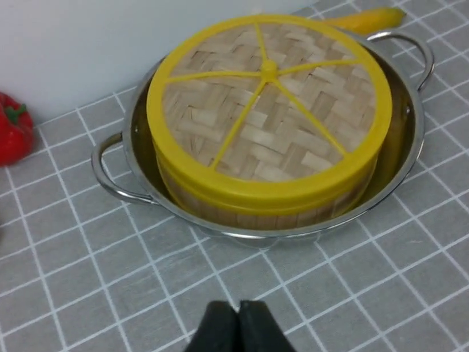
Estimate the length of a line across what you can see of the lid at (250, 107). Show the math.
True size ≈ 20.8 cm
Edge pixels: (147, 102), (390, 116)
Apparent size = √((390 - 147)² + (116 - 102)²) = 243 px
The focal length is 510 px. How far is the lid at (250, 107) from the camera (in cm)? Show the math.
Depth = focal length · true size / apparent size = 510 · 20.8 / 243 = 43.7 cm
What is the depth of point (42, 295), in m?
0.461
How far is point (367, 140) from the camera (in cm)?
42.5
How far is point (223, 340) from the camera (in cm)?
9.5
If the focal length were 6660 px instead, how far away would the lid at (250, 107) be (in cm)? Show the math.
Depth = focal length · true size / apparent size = 6660 · 20.8 / 243 = 570.1 cm
